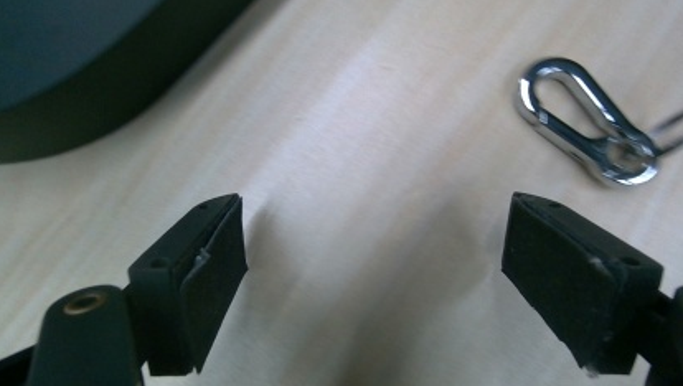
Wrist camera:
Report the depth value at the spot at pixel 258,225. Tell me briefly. The depth is 114 millimetres.
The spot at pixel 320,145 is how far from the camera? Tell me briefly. Estimated at 118 millimetres.
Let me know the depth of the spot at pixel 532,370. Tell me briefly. Looks like 109 millimetres.
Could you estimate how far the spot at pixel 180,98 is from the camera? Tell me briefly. The depth is 120 millimetres.
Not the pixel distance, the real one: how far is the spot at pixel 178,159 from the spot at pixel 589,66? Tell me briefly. The distance is about 143 millimetres.
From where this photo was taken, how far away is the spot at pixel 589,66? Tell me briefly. The camera is 123 millimetres from the spot at pixel 589,66.
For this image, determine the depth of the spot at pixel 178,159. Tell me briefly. Maybe 117 millimetres.
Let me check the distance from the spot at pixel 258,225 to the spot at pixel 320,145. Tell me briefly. 33 millimetres or so.
